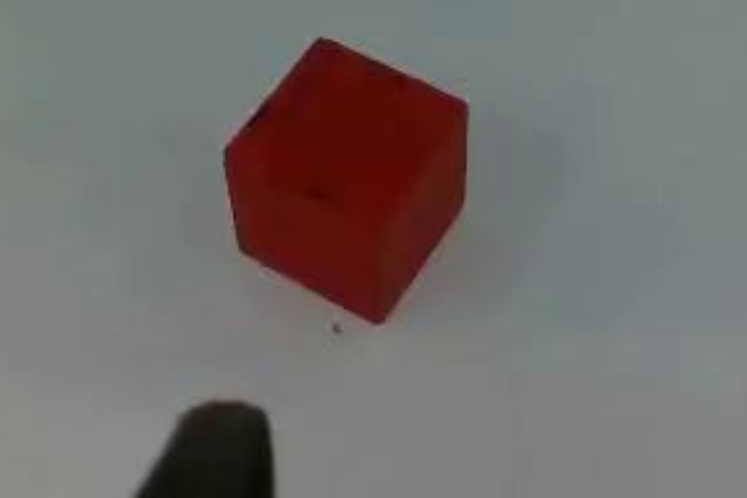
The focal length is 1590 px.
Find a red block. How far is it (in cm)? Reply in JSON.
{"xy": [347, 179], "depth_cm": 41.7}
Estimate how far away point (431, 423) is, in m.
0.42
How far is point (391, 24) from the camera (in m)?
0.52
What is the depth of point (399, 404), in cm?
42.7
